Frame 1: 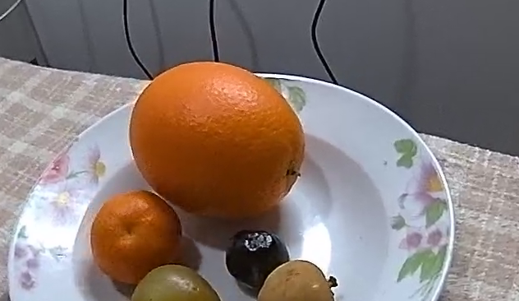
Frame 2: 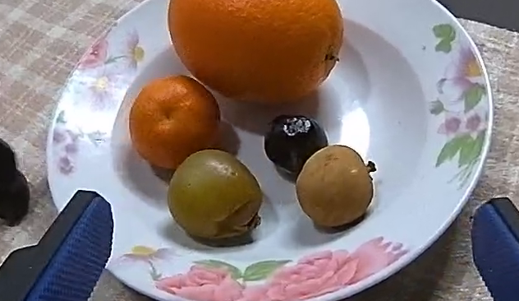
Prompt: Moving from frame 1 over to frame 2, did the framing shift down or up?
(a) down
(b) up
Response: a

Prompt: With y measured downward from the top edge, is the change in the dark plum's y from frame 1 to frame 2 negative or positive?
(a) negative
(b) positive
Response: a

